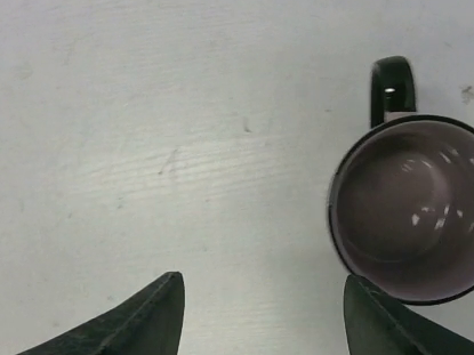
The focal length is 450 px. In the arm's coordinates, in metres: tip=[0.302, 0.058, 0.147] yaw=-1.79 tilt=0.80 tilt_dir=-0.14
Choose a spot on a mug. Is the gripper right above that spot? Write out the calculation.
Mug: at (423, 198)
Where the gripper would land: (284, 238)
Offset right in the picture ≈ 0.088 m
Offset up in the picture ≈ 0.028 m
Picture right, in the arm's axes = (cos(yaw), sin(yaw)) = (cos(-1.79), sin(-1.79)) = (-0.217, -0.976)
Picture up, in the arm's axes = (-sin(yaw), cos(yaw)) = (0.976, -0.217)
Move = offset right * picture right + offset up * picture up = 0.088 * (-0.217, -0.976) + 0.028 * (0.976, -0.217) = (0.008, -0.092) m
Target = tip + move = (0.302, 0.058) + (0.008, -0.092) = (0.310, -0.034) m
Length of the move = sqrt(0.008^2 + (-0.092)^2) = 0.092 m
Lined up (within 0.02 m)? 0.092 >= 0.02, so no
